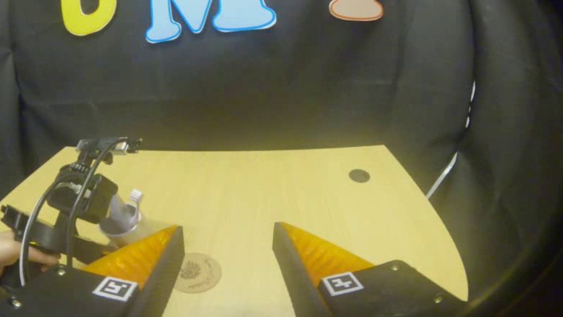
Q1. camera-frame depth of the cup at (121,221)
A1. ~29.0 centimetres

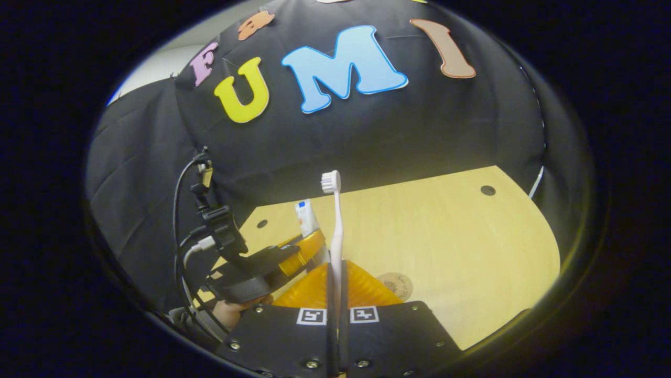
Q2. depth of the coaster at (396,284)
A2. ~28.9 centimetres

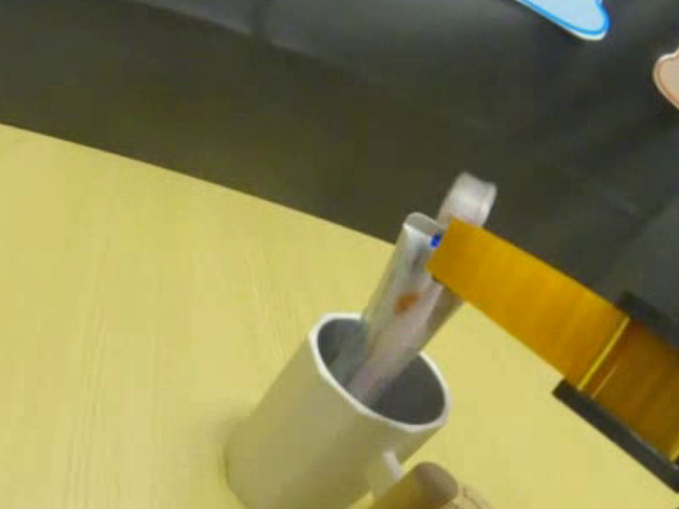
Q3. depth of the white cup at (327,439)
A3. ~25.1 centimetres

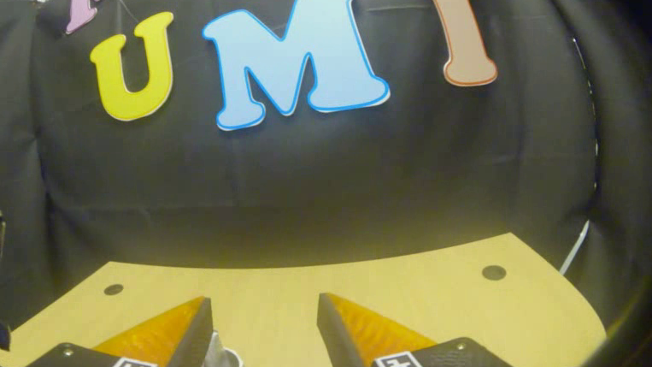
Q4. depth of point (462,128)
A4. ~51.1 centimetres

